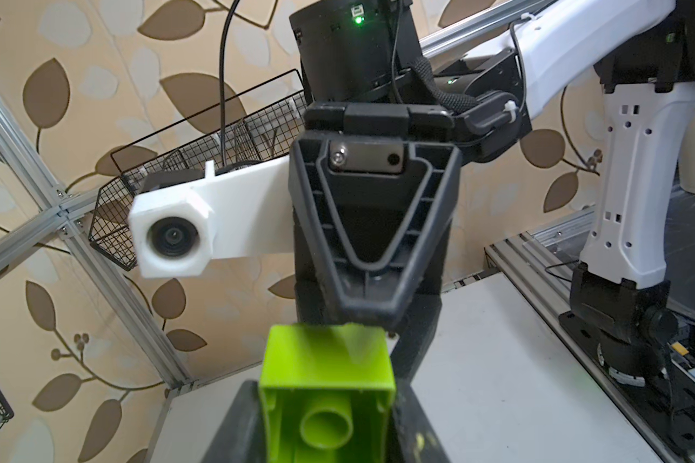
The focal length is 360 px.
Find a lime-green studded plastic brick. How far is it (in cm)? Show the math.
Pixel: (325, 383)
Opposite edges: (261, 405), (391, 404)
Span in the image = sqrt((391 - 261)**2 + (405 - 404)**2) = 130 px
Actual span ~ 3.0 cm
Distance from the camera = focal length * actual span / span in the image = 360 * 3.0 / 130 = 8.3 cm
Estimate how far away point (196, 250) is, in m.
0.185
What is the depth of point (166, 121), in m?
0.635
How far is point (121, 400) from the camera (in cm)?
65.7
